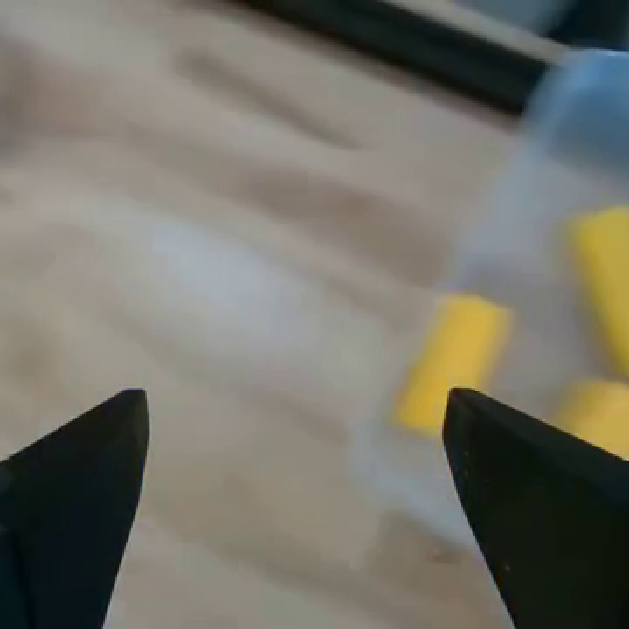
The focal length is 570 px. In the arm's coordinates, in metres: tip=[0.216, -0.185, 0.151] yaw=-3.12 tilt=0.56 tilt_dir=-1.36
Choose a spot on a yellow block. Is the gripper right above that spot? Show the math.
Yellow block: at (615, 252)
Spot straight below the gripper: (305, 426)
Offset right in the picture ≈ 0.140 m
Offset up in the picture ≈ 0.077 m
Picture right, in the arm's axes = (cos(yaw), sin(yaw)) = (cos(-3.12), sin(-3.12)) = (-1.000, -0.022)
Picture up, in the arm's axes = (-sin(yaw), cos(yaw)) = (0.022, -1.000)
Move = offset right × picture right + offset up × picture up = 0.140 × (-1.000, -0.022) + 0.077 × (0.022, -1.000) = (-0.138, -0.080) m
New position = tip + move = (0.216, -0.185) + (-0.138, -0.080) = (0.078, -0.265) m
Distance to move = √((-0.138)² + (-0.080)²) = 0.160 m
Lined up (within 0.02 m)? 0.160 ≥ 0.02, so no
